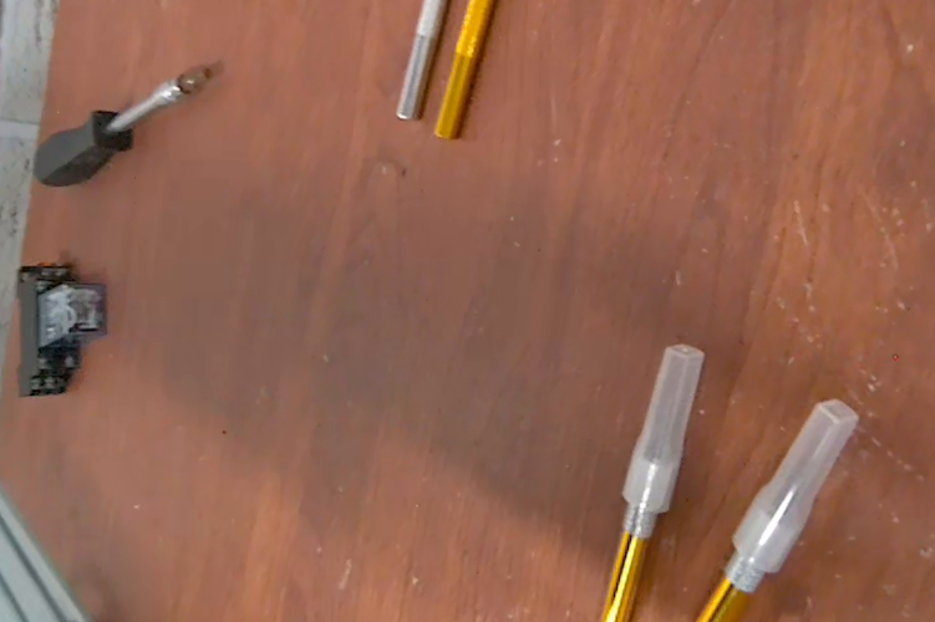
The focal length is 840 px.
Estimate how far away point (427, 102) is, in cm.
29.3
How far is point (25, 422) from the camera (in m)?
0.52
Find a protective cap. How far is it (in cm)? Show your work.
Position in the image: (782, 510)
Edges: (736, 585), (845, 404)
Span in the image = sqrt((845 - 736)**2 + (585 - 404)**2) = 211 px
Actual span ~ 5.0 cm
Depth = focal length * actual span / span in the image = 840 * 5.0 / 211 = 19.9 cm
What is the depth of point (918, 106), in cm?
18.6
